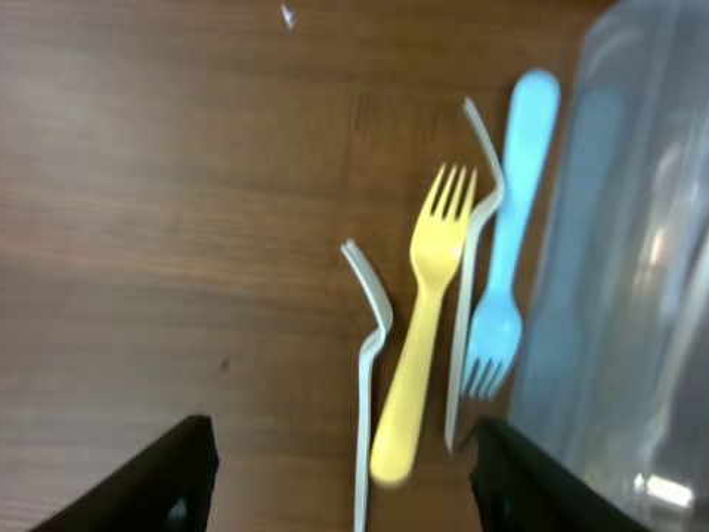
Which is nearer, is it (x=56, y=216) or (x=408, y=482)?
(x=56, y=216)

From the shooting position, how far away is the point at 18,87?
210 millimetres

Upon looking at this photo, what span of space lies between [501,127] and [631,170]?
6.9 cm

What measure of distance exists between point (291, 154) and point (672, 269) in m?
0.198

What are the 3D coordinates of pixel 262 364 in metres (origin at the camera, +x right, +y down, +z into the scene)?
(-0.045, 0.048, 0.236)

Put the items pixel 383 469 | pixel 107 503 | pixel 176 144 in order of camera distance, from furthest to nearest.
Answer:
1. pixel 383 469
2. pixel 176 144
3. pixel 107 503

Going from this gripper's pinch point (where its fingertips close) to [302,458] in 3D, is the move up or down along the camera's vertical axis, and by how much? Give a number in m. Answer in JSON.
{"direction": "down", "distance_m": 0.065}

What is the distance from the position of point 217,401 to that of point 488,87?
7.84 inches

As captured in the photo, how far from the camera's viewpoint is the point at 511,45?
22.2cm

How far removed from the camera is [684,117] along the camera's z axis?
9.09 inches

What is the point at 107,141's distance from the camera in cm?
21.6

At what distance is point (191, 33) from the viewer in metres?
0.212

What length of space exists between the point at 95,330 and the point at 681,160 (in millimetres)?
296

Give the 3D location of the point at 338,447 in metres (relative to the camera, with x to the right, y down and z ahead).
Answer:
(-0.008, 0.092, 0.244)

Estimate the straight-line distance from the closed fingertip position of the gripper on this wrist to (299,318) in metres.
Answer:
0.141

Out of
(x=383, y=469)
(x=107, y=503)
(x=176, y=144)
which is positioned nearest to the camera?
(x=107, y=503)

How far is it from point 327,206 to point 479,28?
0.352 ft

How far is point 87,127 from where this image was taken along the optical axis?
8.45 inches

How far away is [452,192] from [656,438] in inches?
6.82

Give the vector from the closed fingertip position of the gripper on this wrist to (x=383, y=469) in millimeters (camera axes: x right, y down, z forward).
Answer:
(17, 69, 147)

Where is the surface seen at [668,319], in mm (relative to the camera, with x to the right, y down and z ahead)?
(161, 28, 246)

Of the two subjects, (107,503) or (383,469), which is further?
(383,469)

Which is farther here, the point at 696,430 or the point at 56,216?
the point at 696,430

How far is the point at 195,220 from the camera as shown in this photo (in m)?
0.224

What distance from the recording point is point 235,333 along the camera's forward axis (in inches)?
9.15

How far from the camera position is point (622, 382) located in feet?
0.818

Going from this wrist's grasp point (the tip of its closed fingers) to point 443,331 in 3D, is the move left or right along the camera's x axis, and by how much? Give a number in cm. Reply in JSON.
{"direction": "right", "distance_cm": 4.6}
